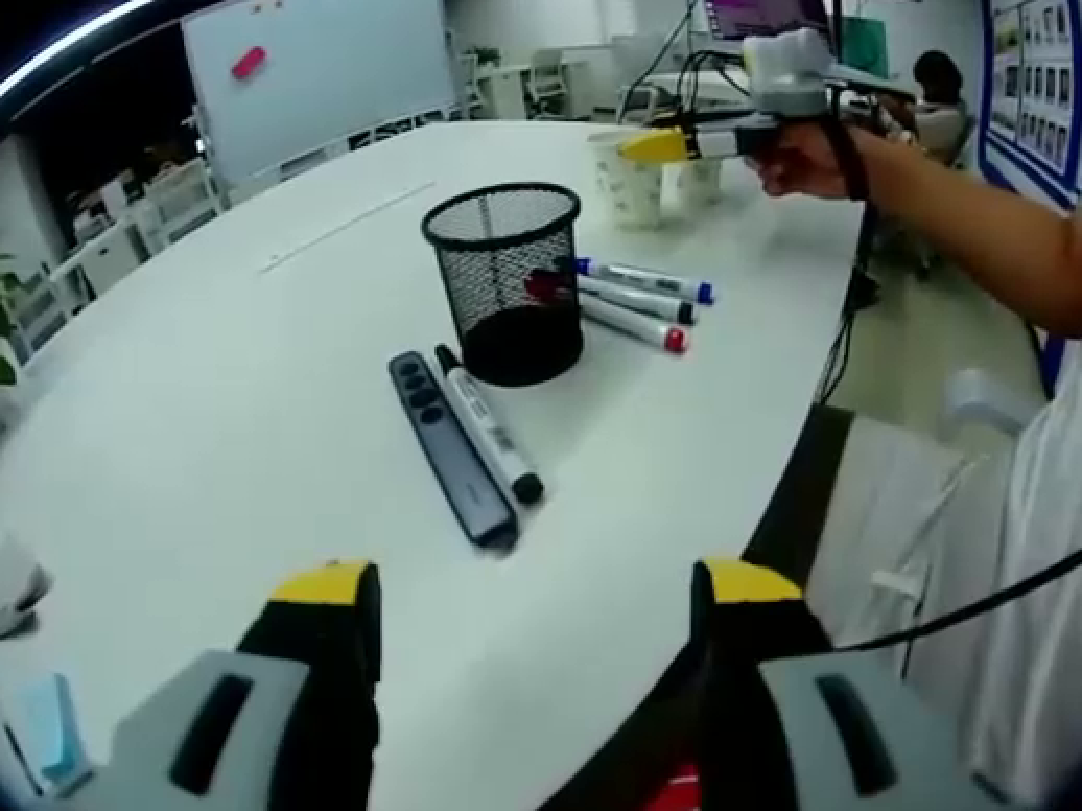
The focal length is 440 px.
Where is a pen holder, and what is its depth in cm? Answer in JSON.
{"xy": [514, 335], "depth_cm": 24.5}
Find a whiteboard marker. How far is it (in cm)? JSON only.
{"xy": [487, 435], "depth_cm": 22.1}
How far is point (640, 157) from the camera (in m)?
0.33
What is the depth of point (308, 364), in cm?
31.7
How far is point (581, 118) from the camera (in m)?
4.48
